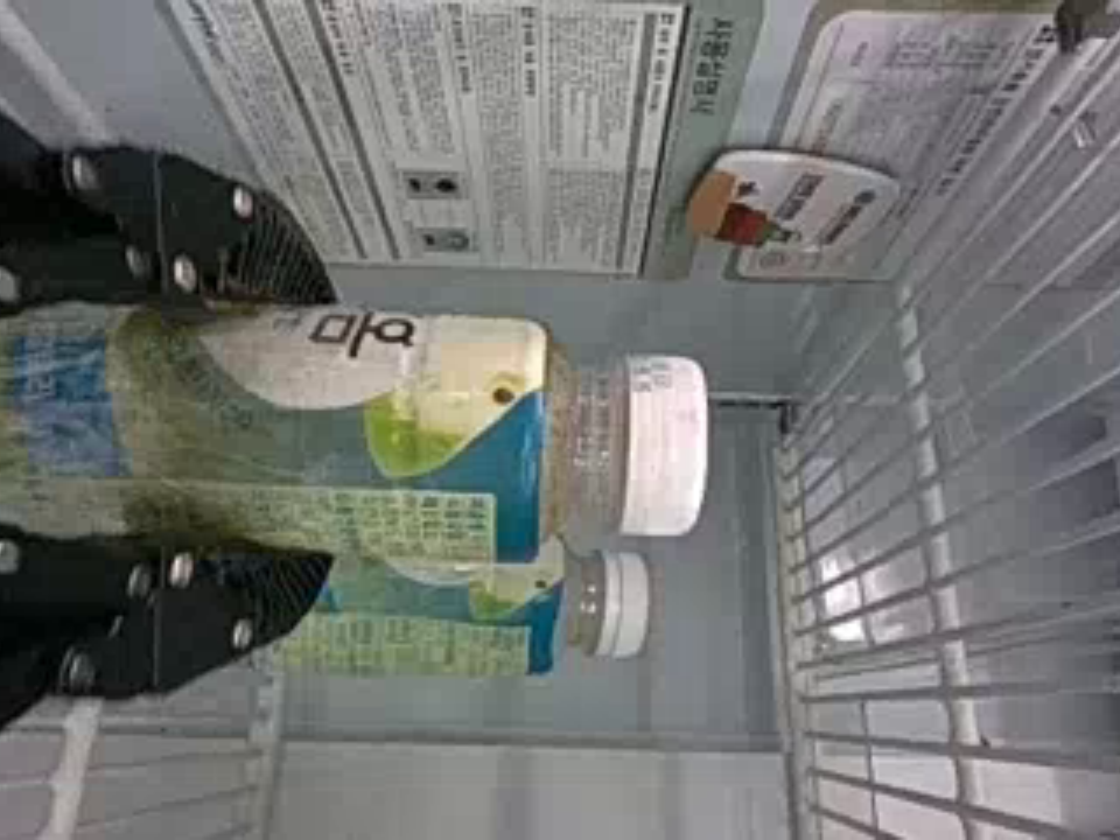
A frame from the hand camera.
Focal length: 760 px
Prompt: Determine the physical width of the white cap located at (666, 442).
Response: ~1.5 cm

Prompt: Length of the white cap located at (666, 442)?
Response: ~3.7 cm

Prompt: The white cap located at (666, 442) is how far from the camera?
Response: ~15.0 cm

